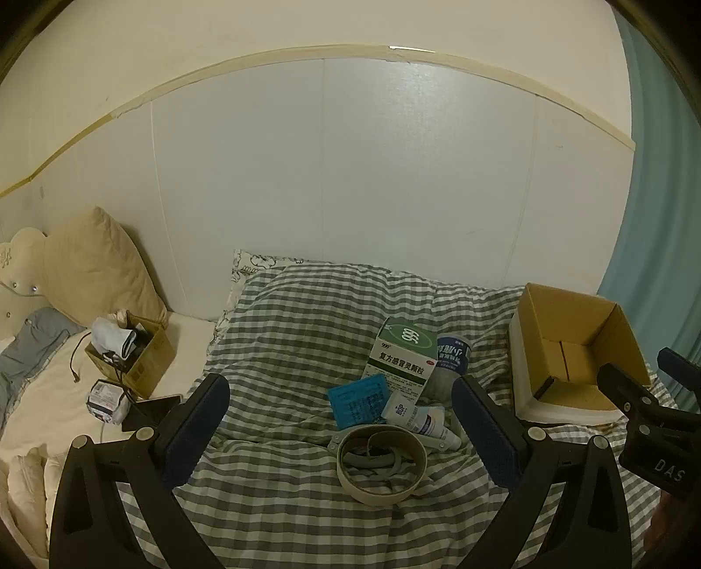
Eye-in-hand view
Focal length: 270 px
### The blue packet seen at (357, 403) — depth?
Its depth is about 0.285 meters.

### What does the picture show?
It shows a gripper's view of a group of small items on a checked bed cover, with an open cardboard box to one side.

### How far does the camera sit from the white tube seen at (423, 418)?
About 0.265 meters from the camera.

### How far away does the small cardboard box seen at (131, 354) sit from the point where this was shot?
Somewhere near 0.443 meters.

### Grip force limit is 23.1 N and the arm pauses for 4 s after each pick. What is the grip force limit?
23.1 N

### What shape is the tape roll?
It is a round ring with an open centre.

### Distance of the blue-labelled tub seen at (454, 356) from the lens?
It's about 0.339 meters away.

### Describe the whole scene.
Several items, including a green and white box, a blue packet and a roll of tape, lie together on a checked cloth between dark gripper fingers. An open cardboard box stands to the right near a blue-green curtain. On the left are a beige cushion and a small box of odds and ends, with a pale wall behind.

